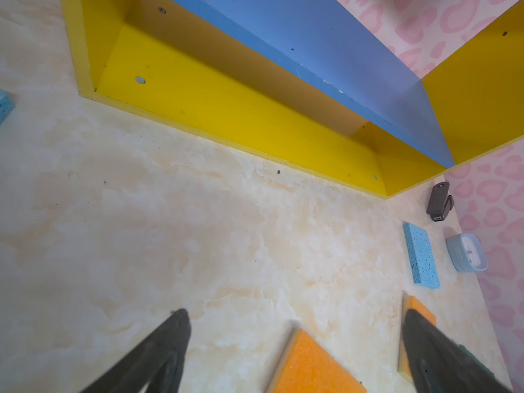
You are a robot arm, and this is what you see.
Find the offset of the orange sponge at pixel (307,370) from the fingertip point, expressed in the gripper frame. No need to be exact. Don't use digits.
two centimetres to the right, seventeen centimetres down and seven centimetres forward
